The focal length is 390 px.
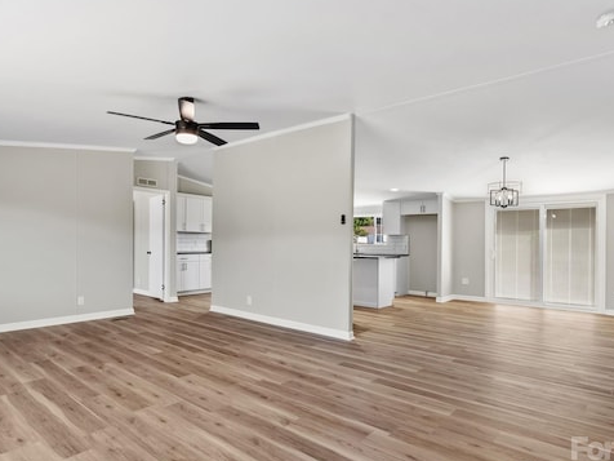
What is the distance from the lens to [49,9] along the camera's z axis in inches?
94.1

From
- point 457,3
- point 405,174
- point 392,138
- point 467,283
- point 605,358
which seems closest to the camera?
point 457,3

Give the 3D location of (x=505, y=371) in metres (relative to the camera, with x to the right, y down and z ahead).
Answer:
(1.89, 1.35, 3.83)

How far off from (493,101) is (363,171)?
3.18 metres

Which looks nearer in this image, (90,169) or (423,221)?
(90,169)

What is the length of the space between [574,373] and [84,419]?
4218 millimetres

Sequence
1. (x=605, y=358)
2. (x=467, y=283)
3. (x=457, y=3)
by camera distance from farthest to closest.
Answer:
(x=467, y=283)
(x=605, y=358)
(x=457, y=3)

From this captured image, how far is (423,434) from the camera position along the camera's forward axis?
8.20 ft

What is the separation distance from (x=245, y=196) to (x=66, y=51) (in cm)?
332

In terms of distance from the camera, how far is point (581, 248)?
7884mm

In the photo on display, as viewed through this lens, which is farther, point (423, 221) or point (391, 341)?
point (423, 221)

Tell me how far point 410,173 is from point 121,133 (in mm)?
4710

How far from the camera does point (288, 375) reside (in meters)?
3.54

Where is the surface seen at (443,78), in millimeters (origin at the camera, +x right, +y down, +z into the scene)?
(1213, -1360, 3601)

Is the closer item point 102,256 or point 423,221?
point 102,256

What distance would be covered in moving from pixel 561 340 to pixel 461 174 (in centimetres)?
308

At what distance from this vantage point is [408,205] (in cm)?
980

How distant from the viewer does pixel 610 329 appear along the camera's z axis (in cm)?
591

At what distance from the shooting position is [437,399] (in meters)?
3.07

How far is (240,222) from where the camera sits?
607 centimetres

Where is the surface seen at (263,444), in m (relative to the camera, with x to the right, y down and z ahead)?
(-0.26, 1.28, 2.33)

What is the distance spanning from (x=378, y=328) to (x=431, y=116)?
9.44 feet

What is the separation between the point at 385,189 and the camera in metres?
8.57
